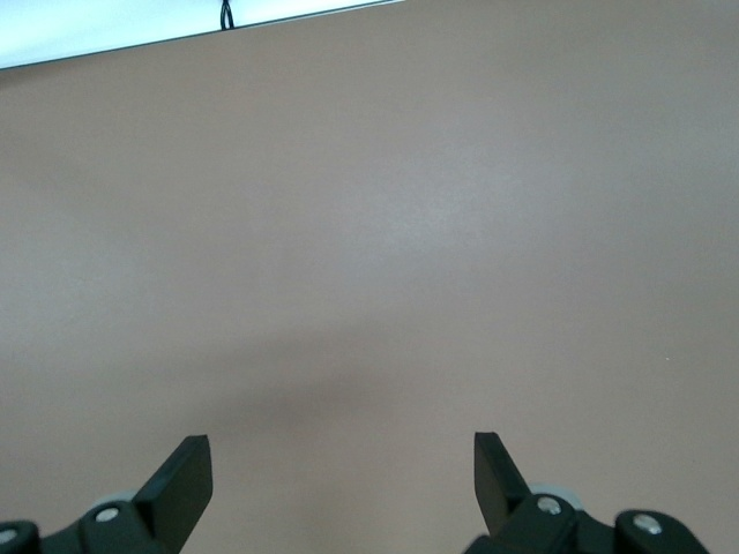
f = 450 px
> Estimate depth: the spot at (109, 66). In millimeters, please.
Around 656 mm.
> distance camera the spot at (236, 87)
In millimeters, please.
Around 653 mm.
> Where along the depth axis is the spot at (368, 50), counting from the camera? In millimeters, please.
Around 648 mm.
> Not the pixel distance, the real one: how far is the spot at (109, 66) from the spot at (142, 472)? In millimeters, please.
Around 610 mm.
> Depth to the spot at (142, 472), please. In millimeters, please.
Around 669 mm.
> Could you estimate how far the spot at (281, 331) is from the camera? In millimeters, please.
Around 661 mm.
